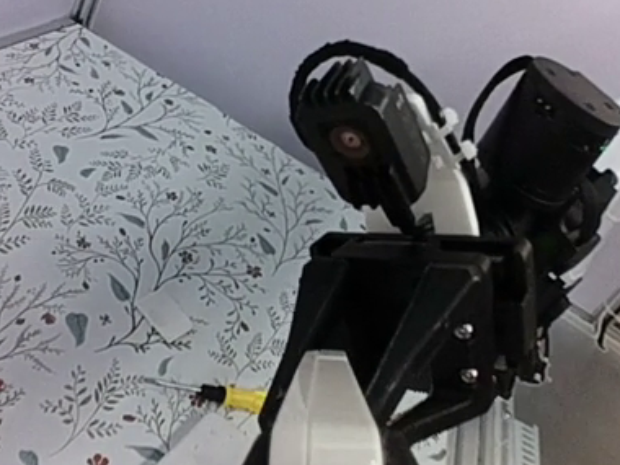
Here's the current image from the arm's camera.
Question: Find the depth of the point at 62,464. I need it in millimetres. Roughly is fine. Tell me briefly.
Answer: 341 mm from the camera.

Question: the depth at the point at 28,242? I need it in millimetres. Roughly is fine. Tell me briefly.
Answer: Roughly 460 mm from the viewpoint.

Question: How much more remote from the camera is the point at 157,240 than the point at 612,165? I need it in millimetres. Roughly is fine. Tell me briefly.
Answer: 217 mm more distance.

